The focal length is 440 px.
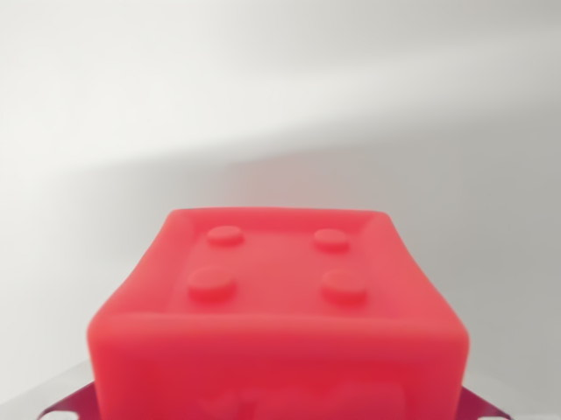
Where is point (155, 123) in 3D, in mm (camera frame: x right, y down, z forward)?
(-43, -29, 146)

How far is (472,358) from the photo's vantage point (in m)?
0.17

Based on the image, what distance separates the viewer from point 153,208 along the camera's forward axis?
0.506 feet

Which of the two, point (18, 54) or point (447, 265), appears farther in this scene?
point (447, 265)

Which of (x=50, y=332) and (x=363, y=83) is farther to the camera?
(x=50, y=332)

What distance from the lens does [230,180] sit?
151 millimetres

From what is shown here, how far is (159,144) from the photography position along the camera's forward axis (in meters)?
0.15

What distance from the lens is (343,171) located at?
0.15m

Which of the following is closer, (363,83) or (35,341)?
(363,83)

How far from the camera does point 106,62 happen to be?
5.53 inches

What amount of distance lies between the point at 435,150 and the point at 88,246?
0.408ft

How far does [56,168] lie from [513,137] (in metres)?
0.15

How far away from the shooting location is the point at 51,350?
170mm

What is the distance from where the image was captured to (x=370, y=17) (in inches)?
5.40

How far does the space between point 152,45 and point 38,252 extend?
8.3 centimetres

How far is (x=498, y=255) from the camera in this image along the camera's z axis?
6.29 inches

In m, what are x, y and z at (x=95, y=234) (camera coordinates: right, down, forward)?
(-0.067, 0.008, 0.157)

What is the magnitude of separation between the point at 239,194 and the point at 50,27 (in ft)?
0.25

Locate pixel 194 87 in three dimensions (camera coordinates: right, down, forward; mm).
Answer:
(-30, -40, 143)

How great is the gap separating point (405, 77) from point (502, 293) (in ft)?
0.28

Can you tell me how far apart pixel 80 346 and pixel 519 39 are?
0.19m
